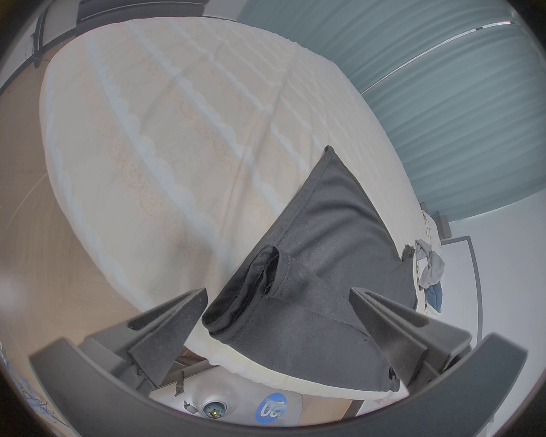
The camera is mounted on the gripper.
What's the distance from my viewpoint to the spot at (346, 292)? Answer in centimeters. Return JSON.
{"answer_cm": 18.5}
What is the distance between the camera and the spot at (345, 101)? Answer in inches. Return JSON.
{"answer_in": 18.0}
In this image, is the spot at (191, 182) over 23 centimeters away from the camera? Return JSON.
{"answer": false}
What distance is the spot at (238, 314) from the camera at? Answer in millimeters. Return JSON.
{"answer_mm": 108}
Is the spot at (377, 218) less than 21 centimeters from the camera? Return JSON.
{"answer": false}
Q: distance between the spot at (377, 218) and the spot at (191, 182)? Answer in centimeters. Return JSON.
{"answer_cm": 33.8}
